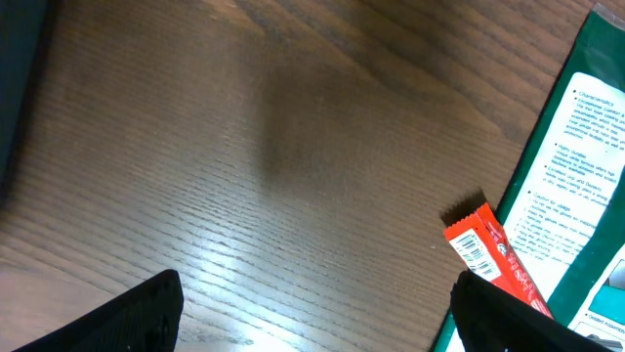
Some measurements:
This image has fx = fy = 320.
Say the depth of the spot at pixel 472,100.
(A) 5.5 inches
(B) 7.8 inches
B
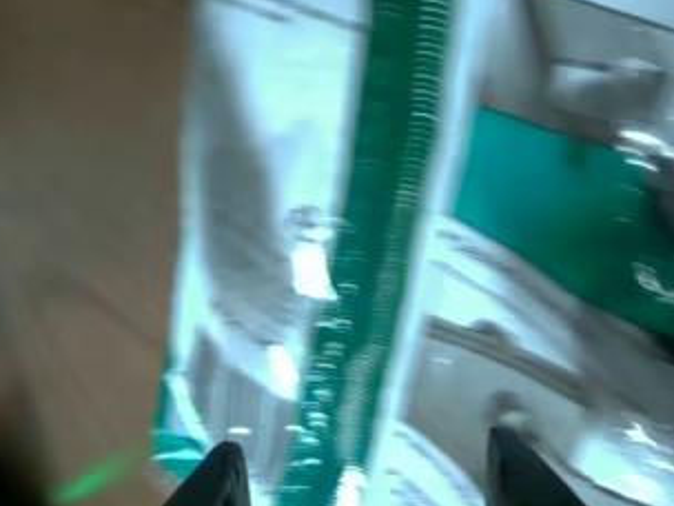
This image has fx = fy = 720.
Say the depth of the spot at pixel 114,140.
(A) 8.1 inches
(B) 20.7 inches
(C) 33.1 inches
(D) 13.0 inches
A
